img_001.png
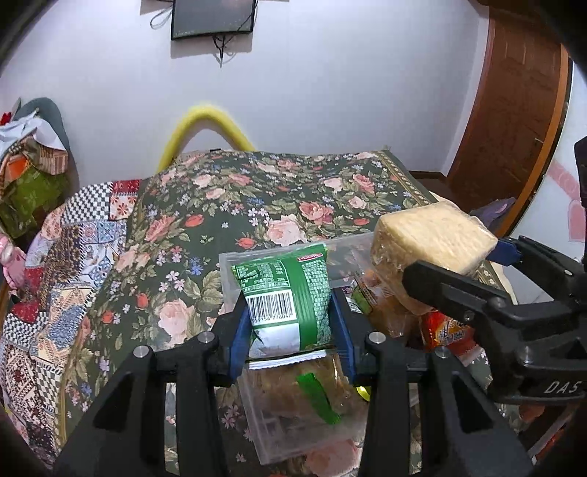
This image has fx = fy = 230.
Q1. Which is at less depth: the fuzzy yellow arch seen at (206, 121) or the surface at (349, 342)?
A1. the surface at (349, 342)

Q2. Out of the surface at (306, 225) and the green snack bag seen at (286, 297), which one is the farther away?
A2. the surface at (306, 225)

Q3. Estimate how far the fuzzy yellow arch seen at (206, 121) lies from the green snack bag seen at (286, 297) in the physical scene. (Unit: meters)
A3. about 1.217 metres

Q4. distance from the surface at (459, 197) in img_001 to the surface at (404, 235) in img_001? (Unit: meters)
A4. about 2.249 metres

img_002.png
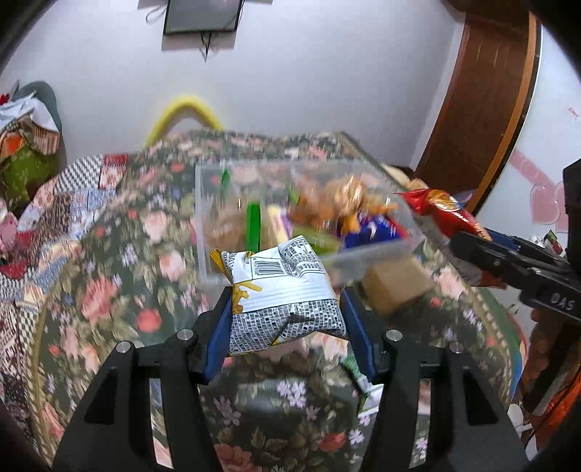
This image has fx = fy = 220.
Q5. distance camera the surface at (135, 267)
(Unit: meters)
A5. about 0.213 metres

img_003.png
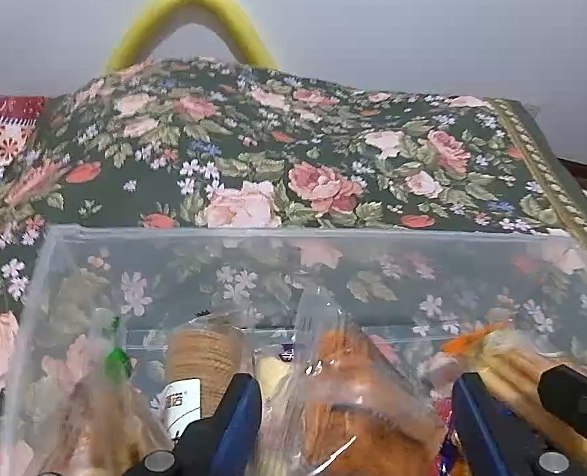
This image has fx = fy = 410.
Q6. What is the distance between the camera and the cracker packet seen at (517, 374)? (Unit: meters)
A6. about 0.144 metres

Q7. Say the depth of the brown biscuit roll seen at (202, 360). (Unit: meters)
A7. about 0.157 metres

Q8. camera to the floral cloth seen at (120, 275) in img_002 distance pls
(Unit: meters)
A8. about 0.198 metres

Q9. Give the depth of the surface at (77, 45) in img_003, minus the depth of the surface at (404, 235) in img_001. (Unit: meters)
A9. 0.960 metres

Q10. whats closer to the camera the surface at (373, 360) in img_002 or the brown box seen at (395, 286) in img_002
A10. the surface at (373, 360) in img_002

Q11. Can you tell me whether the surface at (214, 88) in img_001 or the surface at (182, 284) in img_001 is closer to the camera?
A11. the surface at (182, 284) in img_001

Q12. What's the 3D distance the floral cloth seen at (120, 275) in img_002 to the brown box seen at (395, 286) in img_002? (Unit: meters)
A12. about 0.306 metres

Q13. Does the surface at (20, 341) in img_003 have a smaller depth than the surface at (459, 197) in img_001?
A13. yes

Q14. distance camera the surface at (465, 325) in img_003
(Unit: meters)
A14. about 0.224 metres

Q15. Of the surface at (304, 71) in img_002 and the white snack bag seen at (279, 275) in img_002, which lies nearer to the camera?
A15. the white snack bag seen at (279, 275) in img_002

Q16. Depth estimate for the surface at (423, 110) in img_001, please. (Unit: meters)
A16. about 1.334 metres

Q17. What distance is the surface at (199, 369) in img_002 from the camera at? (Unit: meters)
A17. about 0.060 metres

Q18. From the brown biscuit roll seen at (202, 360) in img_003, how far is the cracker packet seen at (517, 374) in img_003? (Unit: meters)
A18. about 0.129 metres

